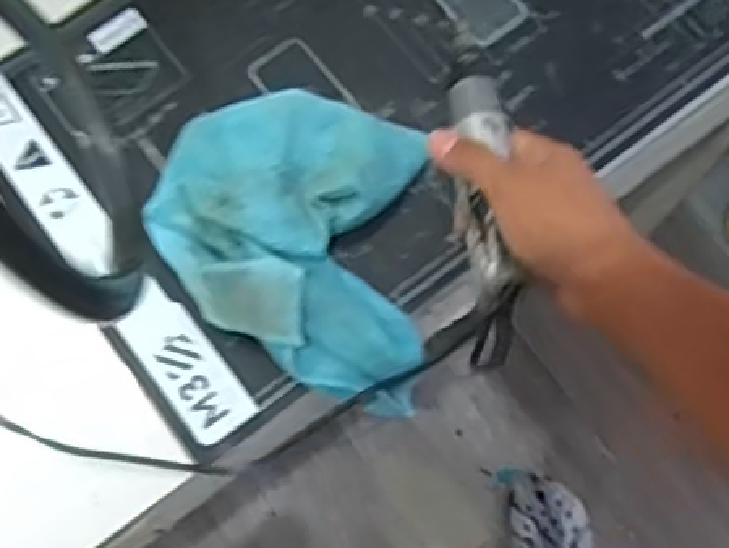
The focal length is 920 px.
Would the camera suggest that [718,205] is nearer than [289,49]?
No

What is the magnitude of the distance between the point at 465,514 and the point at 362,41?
838mm

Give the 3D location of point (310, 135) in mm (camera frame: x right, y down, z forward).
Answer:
(-37, -93, 623)

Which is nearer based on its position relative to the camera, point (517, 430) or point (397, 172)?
point (397, 172)

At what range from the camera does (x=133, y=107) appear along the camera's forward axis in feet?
2.132

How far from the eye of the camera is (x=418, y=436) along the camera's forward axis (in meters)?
1.342

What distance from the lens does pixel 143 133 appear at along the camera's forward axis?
644mm

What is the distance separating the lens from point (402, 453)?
1341 mm

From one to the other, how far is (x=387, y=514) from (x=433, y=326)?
0.751 meters

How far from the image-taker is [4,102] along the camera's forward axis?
2.115ft

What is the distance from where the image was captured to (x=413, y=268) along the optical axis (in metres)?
0.626

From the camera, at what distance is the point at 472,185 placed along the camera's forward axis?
52.7cm

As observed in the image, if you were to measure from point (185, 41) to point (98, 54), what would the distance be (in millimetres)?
63

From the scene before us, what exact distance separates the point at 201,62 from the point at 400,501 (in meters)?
0.839

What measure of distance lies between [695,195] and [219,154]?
1.007 m

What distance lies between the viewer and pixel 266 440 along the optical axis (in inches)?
23.58

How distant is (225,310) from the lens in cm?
58.7

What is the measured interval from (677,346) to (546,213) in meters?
0.097

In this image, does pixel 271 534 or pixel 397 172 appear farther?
pixel 271 534

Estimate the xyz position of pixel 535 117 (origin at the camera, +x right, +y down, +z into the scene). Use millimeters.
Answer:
(120, -110, 662)

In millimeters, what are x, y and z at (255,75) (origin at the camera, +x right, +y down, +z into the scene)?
(-79, -142, 663)
